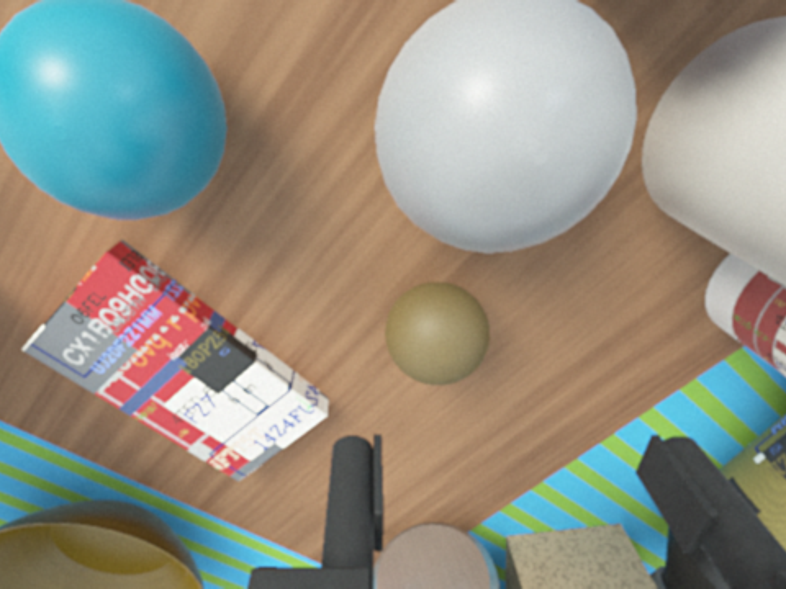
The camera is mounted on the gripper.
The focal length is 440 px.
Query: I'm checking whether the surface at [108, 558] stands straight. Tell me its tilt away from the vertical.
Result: 90°
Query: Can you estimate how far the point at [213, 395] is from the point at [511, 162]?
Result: 15.4 centimeters
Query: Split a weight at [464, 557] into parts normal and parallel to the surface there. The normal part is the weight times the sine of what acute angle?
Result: 0°
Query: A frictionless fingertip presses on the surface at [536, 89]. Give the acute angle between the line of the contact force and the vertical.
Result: 23°
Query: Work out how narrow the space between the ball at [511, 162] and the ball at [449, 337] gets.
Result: 2.4 centimeters
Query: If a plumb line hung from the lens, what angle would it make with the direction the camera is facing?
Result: 29°
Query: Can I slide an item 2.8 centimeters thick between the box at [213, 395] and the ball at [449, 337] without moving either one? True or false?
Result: true
